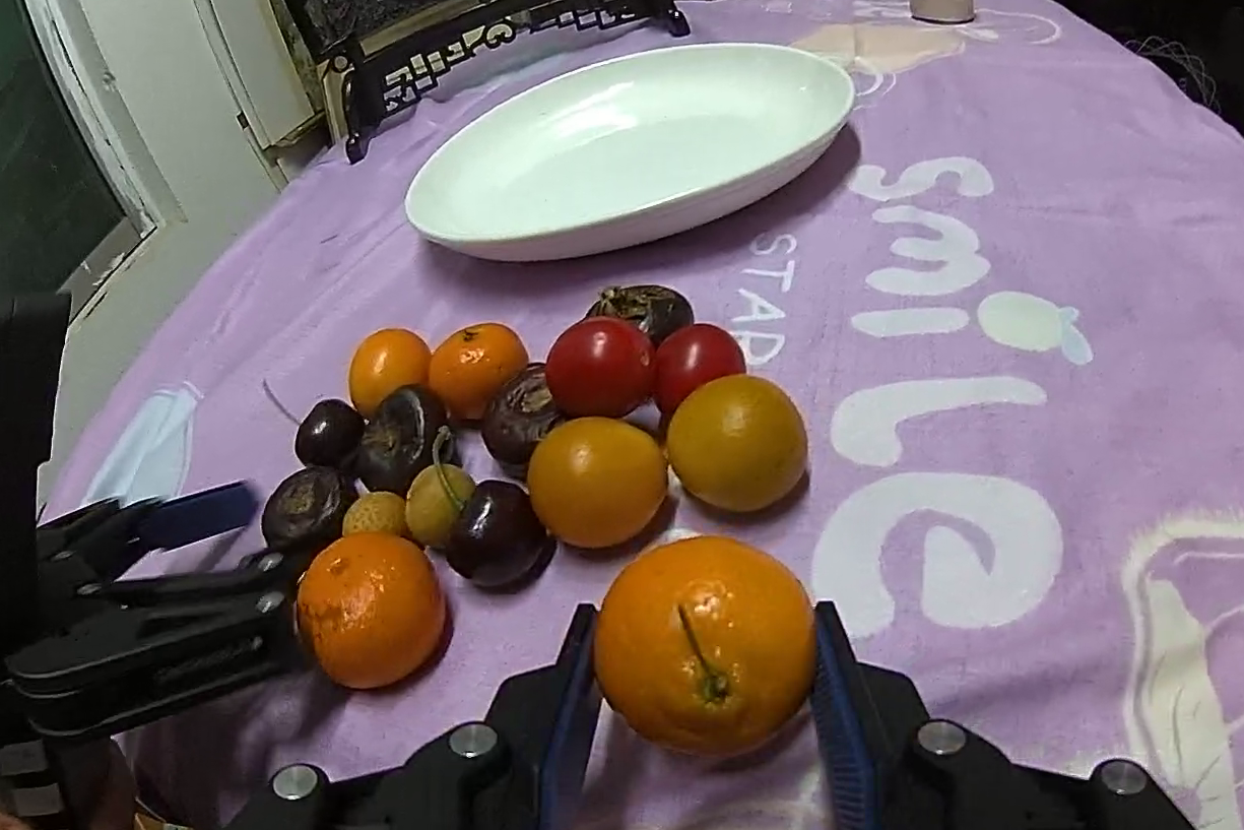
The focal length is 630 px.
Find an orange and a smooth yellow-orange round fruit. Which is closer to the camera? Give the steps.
Orange: pixel (705, 632), depth ≈ 9.7 cm
Smooth yellow-orange round fruit: pixel (597, 475), depth ≈ 15.7 cm
Compare the depths: 9.7 < 15.7
Answer: orange
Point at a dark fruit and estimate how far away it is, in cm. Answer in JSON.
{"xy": [405, 426], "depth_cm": 19.1}
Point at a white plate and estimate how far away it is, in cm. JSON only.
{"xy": [648, 145], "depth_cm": 33.2}
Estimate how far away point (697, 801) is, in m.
0.119
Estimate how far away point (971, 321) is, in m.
0.200
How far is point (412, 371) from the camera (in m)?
0.215
